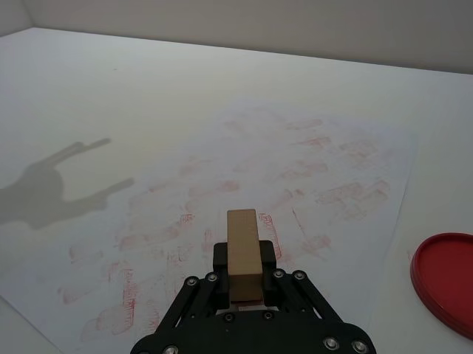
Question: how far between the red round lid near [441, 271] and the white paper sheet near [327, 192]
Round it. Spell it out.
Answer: nine centimetres

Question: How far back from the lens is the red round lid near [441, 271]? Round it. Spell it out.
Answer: seventeen centimetres

